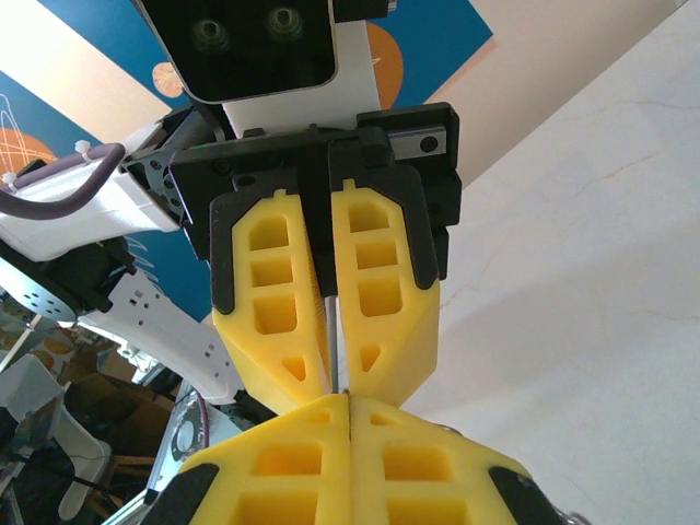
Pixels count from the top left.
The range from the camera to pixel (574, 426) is 34.9 centimeters.
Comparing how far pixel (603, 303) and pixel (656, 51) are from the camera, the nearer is pixel (603, 303).
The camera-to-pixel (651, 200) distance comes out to 41.8 centimeters.
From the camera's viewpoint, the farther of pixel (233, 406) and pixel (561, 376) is pixel (233, 406).
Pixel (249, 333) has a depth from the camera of 10.6 centimeters.
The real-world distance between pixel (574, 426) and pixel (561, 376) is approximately 4.7 centimeters.
